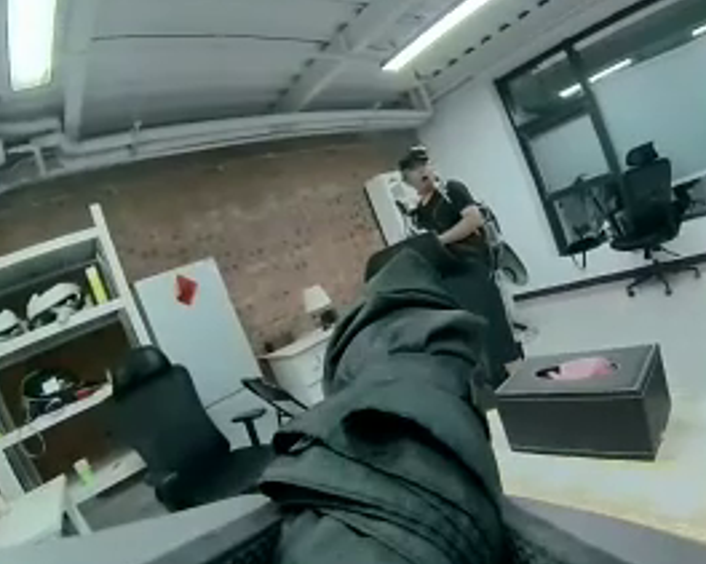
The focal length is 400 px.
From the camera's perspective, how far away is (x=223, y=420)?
2.391 m

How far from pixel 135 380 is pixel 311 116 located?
2.744 meters

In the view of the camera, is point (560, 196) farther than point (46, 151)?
Yes

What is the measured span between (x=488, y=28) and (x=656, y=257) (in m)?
2.892

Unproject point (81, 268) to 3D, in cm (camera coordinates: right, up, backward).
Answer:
(-193.4, 10.8, -262.9)

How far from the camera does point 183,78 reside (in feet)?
9.397

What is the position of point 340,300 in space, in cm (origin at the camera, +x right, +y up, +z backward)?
(-11.9, -18.1, -390.6)

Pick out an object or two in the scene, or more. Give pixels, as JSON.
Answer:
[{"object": "umbrella", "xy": [402, 503]}]

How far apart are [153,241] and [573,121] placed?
4263mm

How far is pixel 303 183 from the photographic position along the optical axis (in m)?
3.949

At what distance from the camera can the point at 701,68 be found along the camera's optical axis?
2.681m

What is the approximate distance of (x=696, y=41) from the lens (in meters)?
2.641

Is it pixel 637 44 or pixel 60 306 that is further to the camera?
pixel 637 44

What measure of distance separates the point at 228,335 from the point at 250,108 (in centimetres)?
242.6

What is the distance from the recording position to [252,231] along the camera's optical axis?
3.533 metres

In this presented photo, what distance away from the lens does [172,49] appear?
2.462m

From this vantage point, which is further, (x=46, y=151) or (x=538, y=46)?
(x=538, y=46)

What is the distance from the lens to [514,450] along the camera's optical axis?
0.520m
